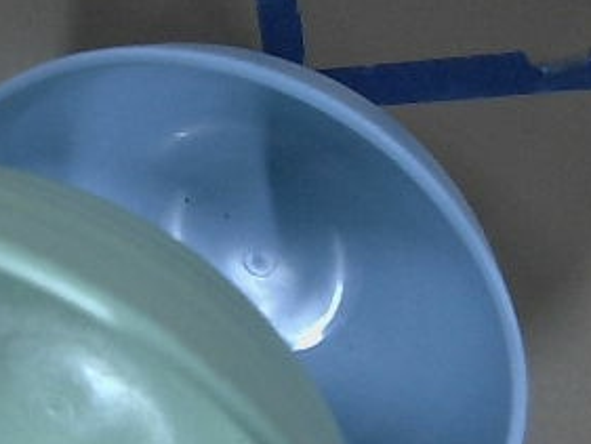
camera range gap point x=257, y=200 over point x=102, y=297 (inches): 4.8
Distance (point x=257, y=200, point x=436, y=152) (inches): 1.7
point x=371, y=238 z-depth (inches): 9.1
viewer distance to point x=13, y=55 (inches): 9.6
